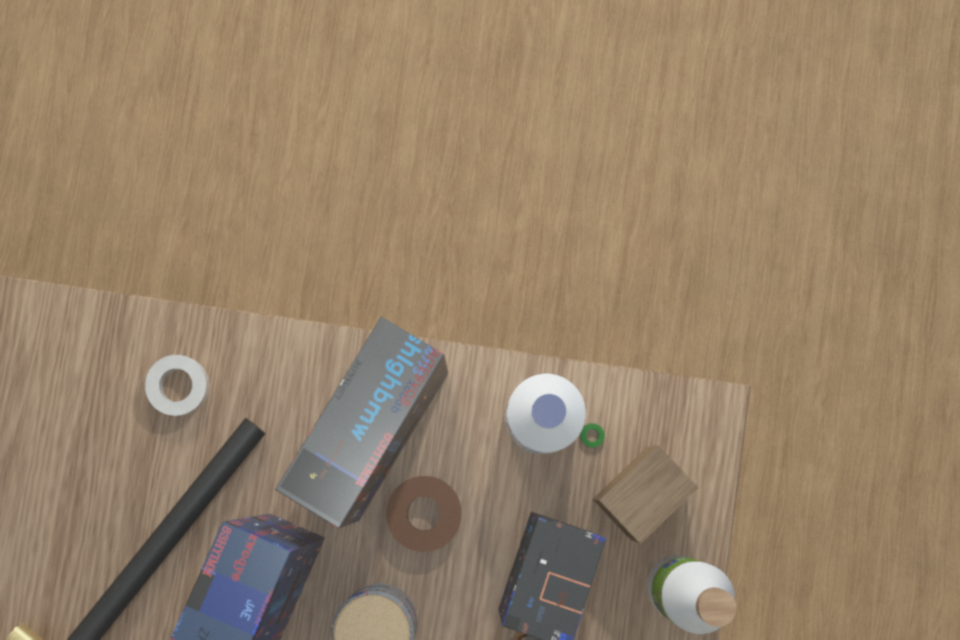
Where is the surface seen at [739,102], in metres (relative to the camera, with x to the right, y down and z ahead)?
(0.380, -0.319, 2.210)

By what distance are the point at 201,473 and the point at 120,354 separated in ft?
0.468

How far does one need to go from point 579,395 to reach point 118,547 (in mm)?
465

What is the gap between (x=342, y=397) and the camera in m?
1.224

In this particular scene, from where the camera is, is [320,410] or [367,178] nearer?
[320,410]

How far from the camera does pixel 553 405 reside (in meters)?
1.303

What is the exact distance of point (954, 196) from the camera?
219.7 centimetres

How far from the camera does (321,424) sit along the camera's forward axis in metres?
1.221

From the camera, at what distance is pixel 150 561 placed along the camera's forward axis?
140.7 centimetres

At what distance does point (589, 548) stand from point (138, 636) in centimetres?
45.6

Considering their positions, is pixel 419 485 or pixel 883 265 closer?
pixel 419 485

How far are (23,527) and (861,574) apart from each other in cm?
121.4

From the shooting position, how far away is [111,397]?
1.448m

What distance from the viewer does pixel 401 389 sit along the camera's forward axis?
4.018 ft

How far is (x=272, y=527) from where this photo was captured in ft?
4.254

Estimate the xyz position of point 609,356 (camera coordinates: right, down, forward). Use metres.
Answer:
(0.186, 0.052, 2.169)
